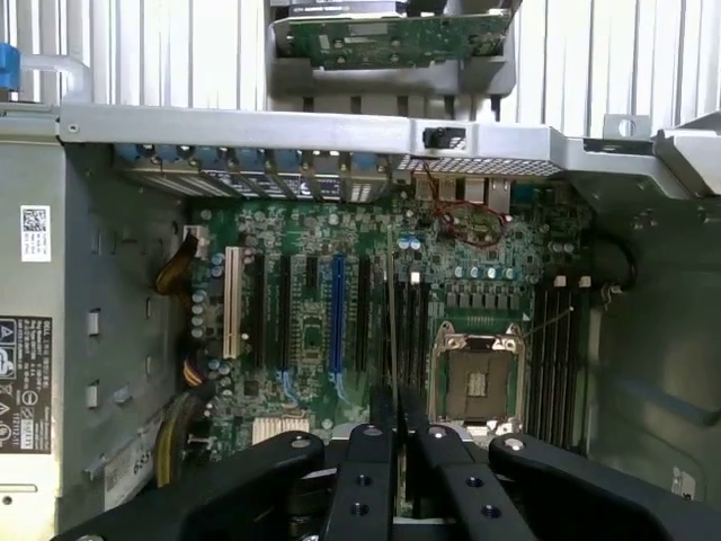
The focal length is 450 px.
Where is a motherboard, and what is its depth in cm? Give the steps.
Pixel: (294, 284)
Edge pixels: (189, 330), (533, 307)
Span in pixels = √((533 - 189)² + (330 - 307)²) = 345 px
Physical span ≈ 27.7 cm
Depth = focal length × physical span / span in pixels = 450 × 27.7 / 345 = 36.1 cm
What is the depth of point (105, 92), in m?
0.36
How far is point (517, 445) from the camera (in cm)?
10.0
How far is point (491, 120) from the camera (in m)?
0.38
